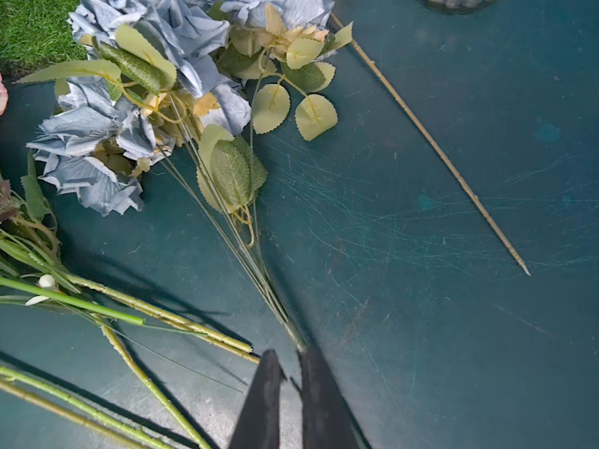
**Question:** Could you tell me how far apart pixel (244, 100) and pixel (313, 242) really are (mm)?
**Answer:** approx. 127 mm

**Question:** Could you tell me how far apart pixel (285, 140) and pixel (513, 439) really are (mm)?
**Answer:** approx. 269 mm

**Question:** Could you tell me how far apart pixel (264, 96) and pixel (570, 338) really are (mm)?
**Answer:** approx. 300 mm

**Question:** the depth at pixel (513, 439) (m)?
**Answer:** approx. 0.265 m

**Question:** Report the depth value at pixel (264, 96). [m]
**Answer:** approx. 0.308 m

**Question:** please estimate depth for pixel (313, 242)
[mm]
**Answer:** approx. 295 mm

